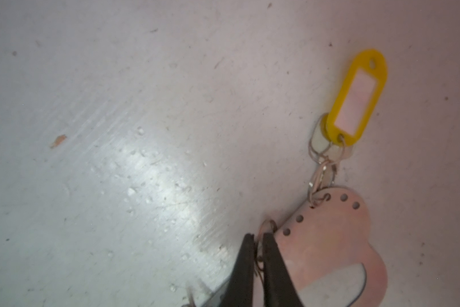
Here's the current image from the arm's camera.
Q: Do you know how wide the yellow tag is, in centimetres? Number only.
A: 2.0
